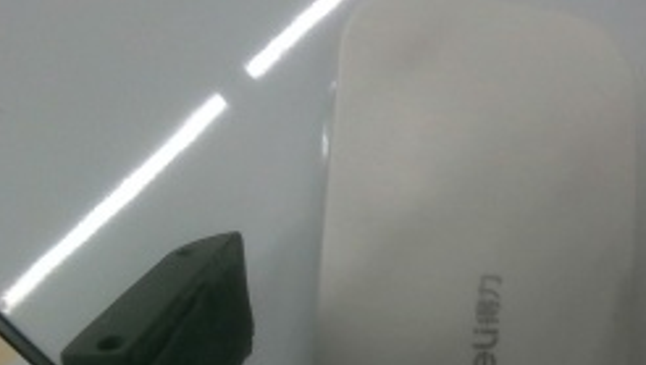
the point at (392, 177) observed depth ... 9 centimeters.
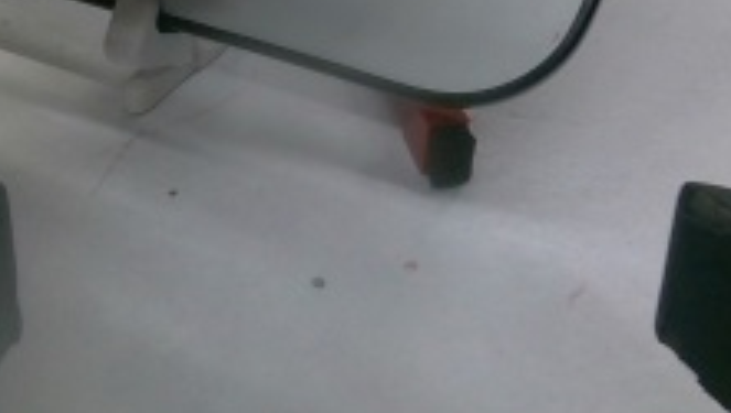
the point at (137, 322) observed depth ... 16 centimeters.
